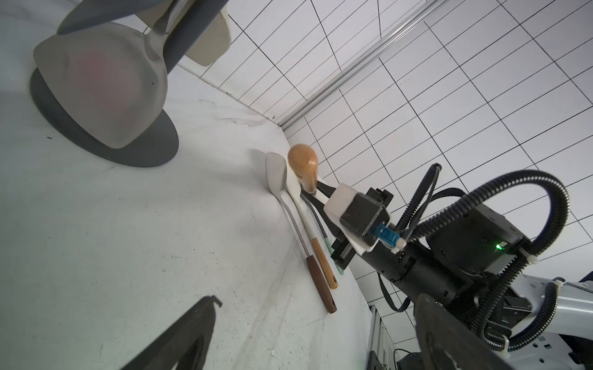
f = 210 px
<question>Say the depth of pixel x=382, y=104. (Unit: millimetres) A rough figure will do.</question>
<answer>About 717 millimeters</answer>
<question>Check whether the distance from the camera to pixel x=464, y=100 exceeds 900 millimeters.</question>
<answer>No</answer>
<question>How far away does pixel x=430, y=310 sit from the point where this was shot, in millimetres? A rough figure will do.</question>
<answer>About 78 millimeters</answer>
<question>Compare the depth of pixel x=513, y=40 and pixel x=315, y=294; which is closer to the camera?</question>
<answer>Pixel x=315, y=294</answer>
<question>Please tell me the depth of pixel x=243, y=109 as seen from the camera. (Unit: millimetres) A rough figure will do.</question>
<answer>About 588 millimeters</answer>
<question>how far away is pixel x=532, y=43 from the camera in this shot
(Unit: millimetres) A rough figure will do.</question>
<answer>About 568 millimeters</answer>
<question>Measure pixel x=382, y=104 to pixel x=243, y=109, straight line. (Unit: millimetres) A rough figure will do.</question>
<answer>About 463 millimeters</answer>
